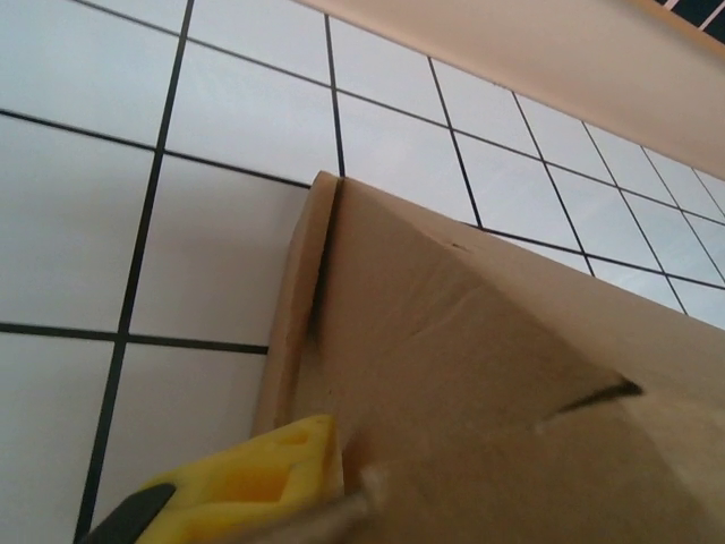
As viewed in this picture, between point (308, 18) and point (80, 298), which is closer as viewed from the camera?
point (80, 298)

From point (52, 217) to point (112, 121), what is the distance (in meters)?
0.063

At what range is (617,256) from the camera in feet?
1.183

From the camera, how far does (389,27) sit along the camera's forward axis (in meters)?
0.405

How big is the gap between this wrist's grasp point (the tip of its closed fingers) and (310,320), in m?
0.078

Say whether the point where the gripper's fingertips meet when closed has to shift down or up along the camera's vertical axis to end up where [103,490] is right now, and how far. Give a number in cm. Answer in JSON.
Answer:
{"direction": "down", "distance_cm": 3.4}

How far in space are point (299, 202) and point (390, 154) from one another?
0.089 m

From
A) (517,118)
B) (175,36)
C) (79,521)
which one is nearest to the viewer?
(79,521)

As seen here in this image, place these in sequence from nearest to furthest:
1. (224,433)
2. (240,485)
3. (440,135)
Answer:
(240,485) → (224,433) → (440,135)

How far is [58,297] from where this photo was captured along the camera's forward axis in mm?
164

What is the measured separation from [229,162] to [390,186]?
9.9cm

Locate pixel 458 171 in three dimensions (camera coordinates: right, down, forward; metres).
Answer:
(0.071, -0.075, 0.325)

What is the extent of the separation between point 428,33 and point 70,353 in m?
0.404

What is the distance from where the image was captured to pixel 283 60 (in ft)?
0.998

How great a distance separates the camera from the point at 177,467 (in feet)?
0.497

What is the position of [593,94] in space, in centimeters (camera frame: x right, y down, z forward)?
(26.3, -20.3, 50.2)

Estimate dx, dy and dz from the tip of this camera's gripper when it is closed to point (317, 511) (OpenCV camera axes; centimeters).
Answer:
(-0.7, -0.2, -3.4)

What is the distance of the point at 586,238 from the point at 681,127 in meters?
0.341

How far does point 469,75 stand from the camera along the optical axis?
421 mm

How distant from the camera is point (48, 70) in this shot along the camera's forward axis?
215mm

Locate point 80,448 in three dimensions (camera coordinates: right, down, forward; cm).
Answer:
(-9.0, 5.6, 14.3)

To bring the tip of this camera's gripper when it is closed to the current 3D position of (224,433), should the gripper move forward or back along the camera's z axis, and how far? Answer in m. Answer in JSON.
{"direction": "forward", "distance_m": 0.070}

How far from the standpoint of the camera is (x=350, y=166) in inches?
10.85

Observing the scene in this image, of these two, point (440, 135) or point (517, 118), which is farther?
point (517, 118)

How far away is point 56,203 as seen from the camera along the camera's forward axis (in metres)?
0.182

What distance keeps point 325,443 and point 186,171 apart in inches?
7.14

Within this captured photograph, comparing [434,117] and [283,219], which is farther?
[434,117]
